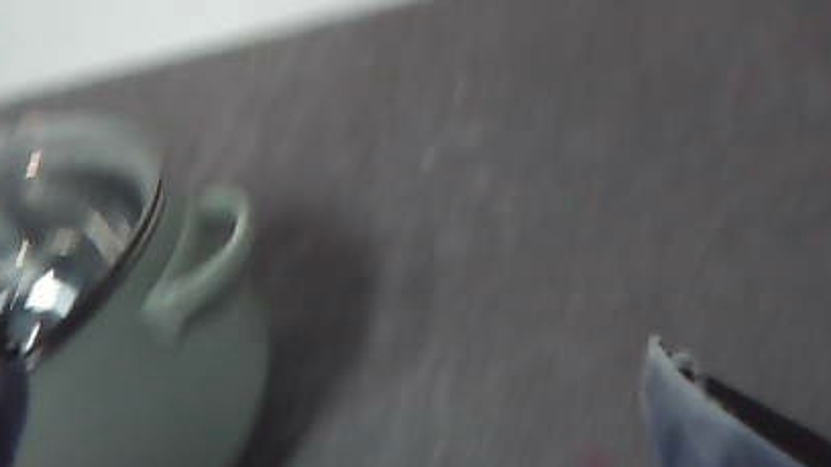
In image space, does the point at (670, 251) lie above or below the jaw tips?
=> above
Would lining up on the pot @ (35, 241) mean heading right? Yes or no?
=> no
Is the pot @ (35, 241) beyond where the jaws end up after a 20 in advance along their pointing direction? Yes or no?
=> no
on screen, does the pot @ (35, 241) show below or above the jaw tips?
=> above
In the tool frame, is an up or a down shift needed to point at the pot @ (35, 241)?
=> down
